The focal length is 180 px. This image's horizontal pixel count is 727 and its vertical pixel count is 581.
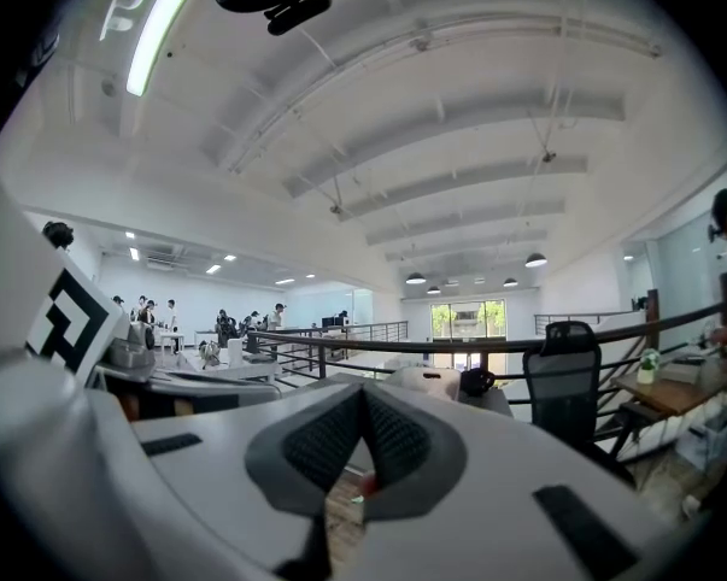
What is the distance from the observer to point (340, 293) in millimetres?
5722

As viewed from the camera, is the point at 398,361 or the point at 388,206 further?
the point at 398,361

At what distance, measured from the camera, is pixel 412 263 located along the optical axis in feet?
21.35

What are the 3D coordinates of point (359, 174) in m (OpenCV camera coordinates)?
(-0.067, -2.126, 2.973)

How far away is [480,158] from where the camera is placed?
238.4cm

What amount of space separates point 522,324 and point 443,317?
2.91 m

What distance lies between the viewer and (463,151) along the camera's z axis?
2295 mm

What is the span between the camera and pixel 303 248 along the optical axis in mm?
3499

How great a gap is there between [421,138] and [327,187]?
1881 mm

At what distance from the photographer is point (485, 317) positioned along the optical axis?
5675 millimetres

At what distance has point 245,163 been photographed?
6.583ft

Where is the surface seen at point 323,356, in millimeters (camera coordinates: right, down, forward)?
(-381, 630, 1657)

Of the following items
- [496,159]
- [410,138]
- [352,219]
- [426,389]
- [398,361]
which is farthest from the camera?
[398,361]

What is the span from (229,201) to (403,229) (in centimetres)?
415.4

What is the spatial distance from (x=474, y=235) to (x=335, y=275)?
4161 millimetres

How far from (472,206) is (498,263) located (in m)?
2.91

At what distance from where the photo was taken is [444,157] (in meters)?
2.49

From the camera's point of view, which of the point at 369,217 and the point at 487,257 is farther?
the point at 487,257

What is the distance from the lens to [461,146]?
7.241 ft

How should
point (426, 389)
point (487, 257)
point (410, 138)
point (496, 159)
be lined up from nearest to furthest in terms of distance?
point (426, 389) < point (410, 138) < point (496, 159) < point (487, 257)

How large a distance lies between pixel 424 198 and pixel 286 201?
287.6cm

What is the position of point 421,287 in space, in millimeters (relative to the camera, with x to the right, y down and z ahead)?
(2166, -113, 6588)

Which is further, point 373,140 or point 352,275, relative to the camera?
point 352,275
